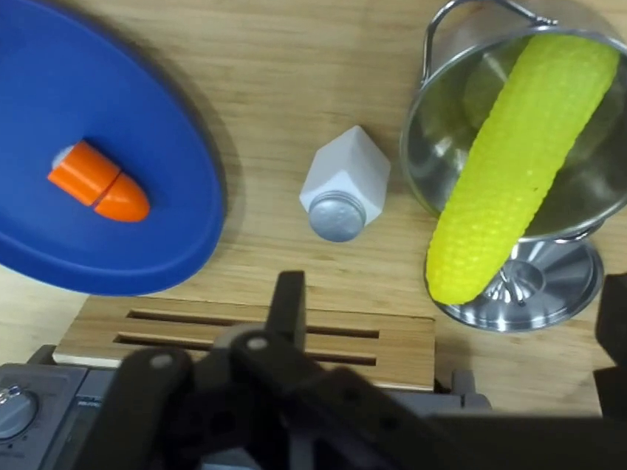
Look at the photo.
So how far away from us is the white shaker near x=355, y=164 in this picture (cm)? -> It's about 30.1 cm away.
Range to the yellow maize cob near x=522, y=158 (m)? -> I'd estimate 0.245 m.
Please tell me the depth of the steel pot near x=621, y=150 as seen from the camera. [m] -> It's 0.259 m away.
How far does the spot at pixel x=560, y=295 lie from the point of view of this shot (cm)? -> The depth is 38.2 cm.
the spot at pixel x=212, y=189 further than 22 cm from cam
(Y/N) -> Y
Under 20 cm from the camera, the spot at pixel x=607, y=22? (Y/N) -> N
